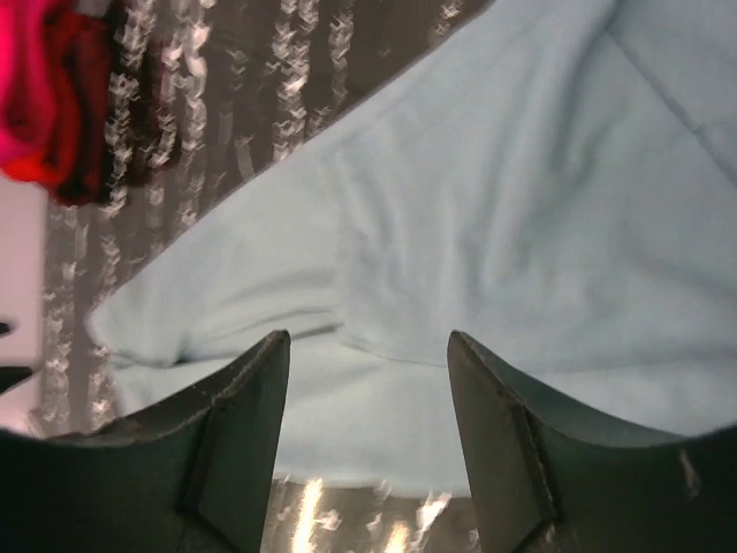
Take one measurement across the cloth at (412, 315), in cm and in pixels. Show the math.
Actual size ~ 26.0 cm
Endpoints: (412, 67), (412, 487)
Size in pixels = 487 - 67 = 420 px
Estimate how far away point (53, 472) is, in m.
0.04
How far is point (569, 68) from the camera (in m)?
0.21
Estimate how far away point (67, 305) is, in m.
0.65
